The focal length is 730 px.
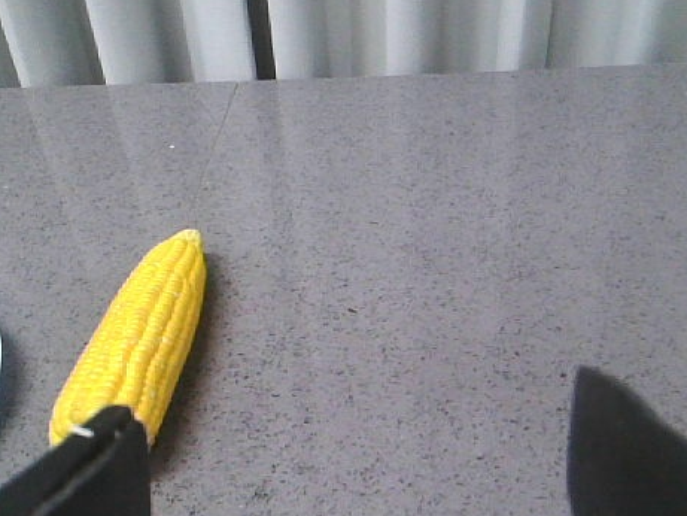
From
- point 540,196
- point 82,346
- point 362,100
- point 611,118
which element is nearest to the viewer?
point 82,346

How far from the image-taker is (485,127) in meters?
0.629

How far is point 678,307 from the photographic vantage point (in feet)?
1.411

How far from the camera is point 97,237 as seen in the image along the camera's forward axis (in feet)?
1.700

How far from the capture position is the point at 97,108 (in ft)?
2.282

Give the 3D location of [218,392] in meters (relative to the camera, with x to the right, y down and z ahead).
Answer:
(-0.067, 0.072, 0.393)

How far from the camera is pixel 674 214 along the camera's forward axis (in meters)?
0.509

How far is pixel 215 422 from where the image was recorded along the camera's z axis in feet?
1.236

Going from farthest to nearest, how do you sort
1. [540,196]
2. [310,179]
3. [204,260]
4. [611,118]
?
[611,118] > [310,179] > [540,196] > [204,260]

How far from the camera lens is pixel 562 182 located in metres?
0.550

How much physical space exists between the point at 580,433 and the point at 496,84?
62.8 centimetres

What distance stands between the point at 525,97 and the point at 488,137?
0.088 metres

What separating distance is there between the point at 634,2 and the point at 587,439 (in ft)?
2.257

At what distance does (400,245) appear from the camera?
495 mm

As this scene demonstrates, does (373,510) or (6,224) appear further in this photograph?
(6,224)

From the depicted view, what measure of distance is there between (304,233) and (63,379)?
18.5cm

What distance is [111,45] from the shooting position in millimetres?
731

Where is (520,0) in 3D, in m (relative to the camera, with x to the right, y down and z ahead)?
(0.165, -0.239, 0.681)

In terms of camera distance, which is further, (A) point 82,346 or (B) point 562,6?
(B) point 562,6

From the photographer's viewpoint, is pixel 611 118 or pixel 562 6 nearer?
pixel 611 118

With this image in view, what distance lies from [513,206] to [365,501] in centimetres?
26.7

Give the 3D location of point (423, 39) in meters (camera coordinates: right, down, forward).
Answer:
(0.078, -0.212, 0.713)

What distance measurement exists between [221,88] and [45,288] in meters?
0.318
